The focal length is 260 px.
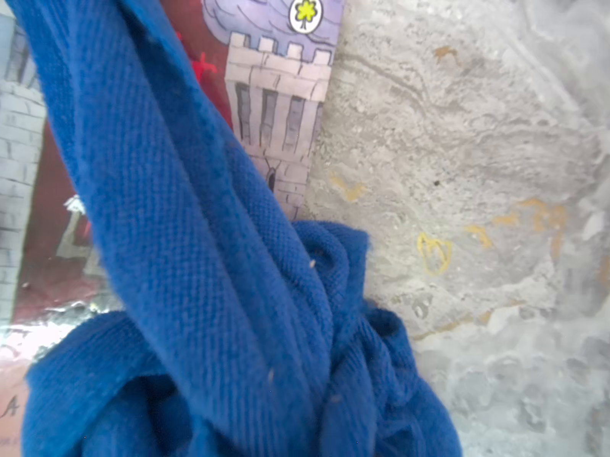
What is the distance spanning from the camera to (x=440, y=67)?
88 mm

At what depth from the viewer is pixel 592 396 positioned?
85mm

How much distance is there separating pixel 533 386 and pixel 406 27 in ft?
0.400

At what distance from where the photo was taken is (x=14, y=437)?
0.086 meters

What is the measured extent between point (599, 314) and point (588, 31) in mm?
81

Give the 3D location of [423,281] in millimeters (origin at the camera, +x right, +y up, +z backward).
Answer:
(43, -18, -94)

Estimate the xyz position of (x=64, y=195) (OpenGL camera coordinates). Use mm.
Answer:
(-84, 11, -87)

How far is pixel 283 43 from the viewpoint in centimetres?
8.9

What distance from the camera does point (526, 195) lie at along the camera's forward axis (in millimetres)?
86

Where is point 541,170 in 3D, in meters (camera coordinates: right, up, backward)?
(0.076, 0.018, -0.084)

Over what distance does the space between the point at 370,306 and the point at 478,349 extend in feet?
0.126

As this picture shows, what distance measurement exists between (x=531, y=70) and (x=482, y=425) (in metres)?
0.113

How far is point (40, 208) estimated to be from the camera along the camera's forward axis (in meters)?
0.088

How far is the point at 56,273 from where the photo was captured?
9.1cm

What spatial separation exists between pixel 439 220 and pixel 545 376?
0.194 feet

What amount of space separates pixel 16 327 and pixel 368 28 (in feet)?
0.532

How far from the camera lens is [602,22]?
0.077 m

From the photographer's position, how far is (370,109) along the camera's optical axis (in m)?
0.093
